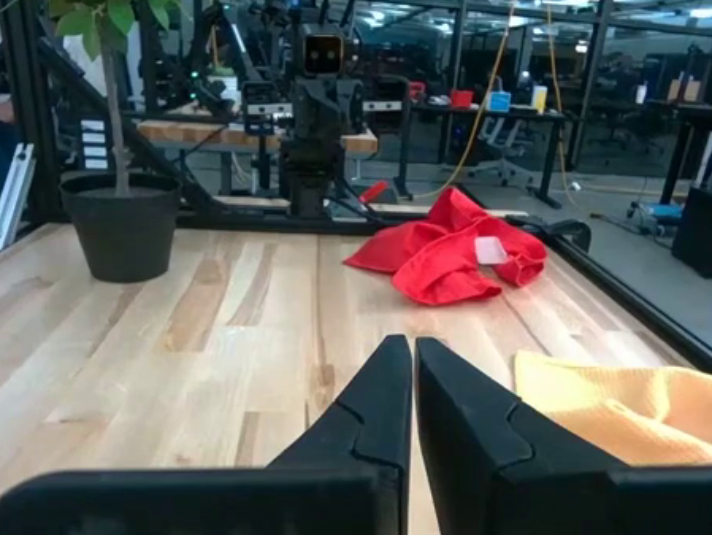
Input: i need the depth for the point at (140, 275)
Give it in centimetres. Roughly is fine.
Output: 56 centimetres
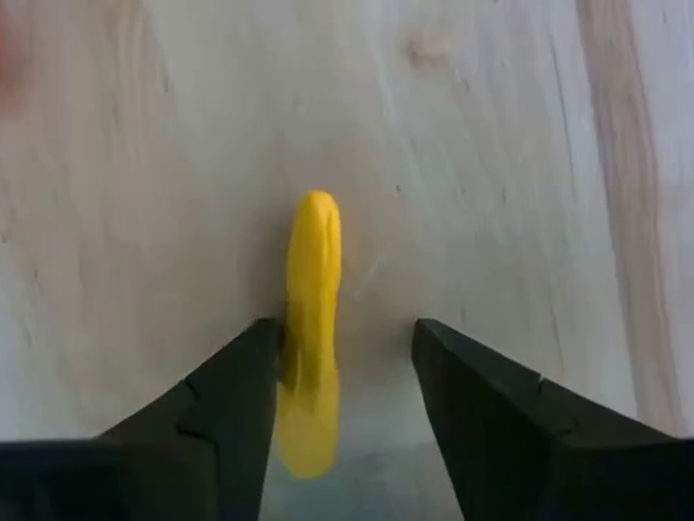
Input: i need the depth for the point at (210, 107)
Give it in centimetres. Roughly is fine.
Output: 10 centimetres
